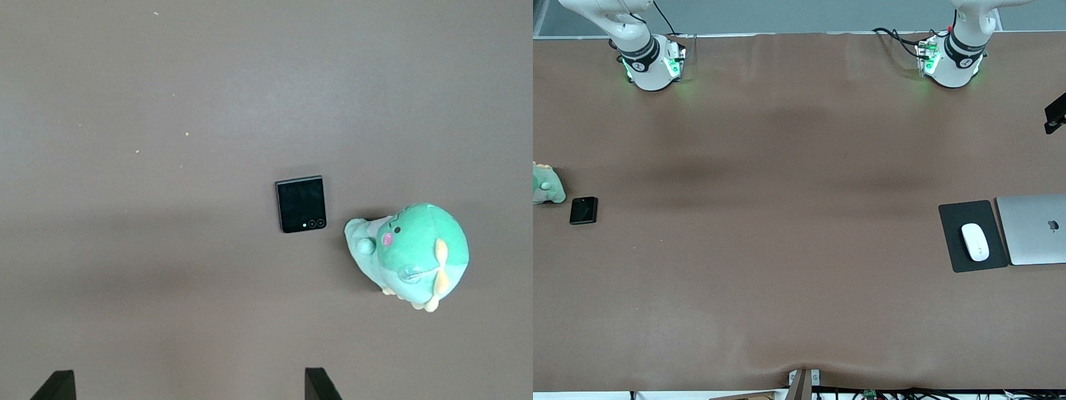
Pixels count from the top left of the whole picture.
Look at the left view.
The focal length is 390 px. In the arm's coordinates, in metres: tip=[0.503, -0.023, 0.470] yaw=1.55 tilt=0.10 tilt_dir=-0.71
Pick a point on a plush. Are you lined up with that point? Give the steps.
Plush: pixel (408, 253)
Going straight down, the gripper lands at: (226, 214)
Error right in the picture ≈ 0.222 m
Error up in the picture ≈ -0.022 m
Picture right, in the arm's axes = (cos(yaw), sin(yaw)) = (cos(1.55), sin(1.55)) = (0.021, 1.000)
Picture up, in the arm's axes = (-sin(yaw), cos(yaw)) = (-1.000, 0.021)
Move = error right · picture right + error up · picture up = 0.222 · (0.021, 1.000) + (-0.022) · (-1.000, 0.021) = (0.027, 0.222) m
New position = tip + move = (0.503, -0.023) + (0.027, 0.222) = (0.530, 0.199) m
Length of the move = √(0.027² + 0.222²) = 0.224 m
Lined up (within 0.02 m)? 0.224 ≥ 0.02, so no
